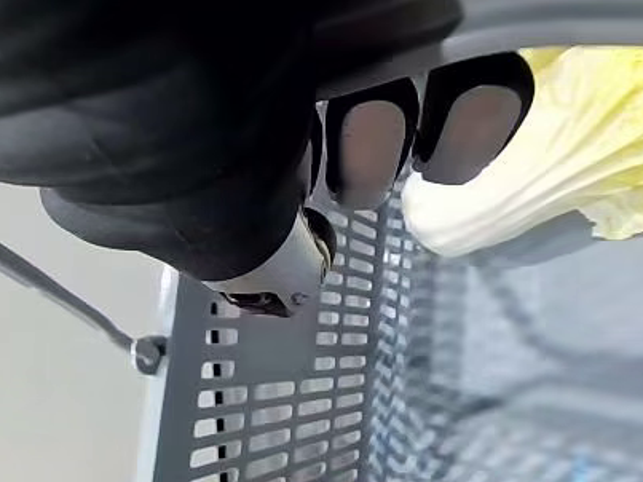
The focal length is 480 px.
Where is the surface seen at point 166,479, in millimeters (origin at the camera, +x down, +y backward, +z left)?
(112, -217, 73)

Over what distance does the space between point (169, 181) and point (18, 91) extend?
21mm

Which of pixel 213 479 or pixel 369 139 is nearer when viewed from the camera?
pixel 369 139

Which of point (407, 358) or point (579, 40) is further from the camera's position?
point (407, 358)

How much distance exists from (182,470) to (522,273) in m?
0.225

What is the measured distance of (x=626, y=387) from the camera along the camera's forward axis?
0.272 m

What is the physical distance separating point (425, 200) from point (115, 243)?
241mm

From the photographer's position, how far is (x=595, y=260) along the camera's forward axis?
11.24 inches

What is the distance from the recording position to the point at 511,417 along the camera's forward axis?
0.978 feet

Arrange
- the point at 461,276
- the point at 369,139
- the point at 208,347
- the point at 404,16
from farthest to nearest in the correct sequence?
the point at 461,276
the point at 208,347
the point at 369,139
the point at 404,16

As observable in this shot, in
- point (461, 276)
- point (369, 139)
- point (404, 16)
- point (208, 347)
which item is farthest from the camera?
point (461, 276)

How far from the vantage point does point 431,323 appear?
1.094 feet

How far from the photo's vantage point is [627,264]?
277 mm

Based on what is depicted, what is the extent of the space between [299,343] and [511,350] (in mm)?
130

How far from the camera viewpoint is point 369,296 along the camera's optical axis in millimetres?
342

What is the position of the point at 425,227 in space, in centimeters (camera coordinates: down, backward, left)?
(-0.8, -30.4, -6.3)

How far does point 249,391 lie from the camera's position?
26.5 centimetres

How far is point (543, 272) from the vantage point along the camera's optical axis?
0.300 metres

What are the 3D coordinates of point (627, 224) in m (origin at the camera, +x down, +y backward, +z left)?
(-0.008, -0.269, -0.160)

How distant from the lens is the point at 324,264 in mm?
112

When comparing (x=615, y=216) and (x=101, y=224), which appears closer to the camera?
(x=101, y=224)

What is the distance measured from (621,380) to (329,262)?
0.761ft
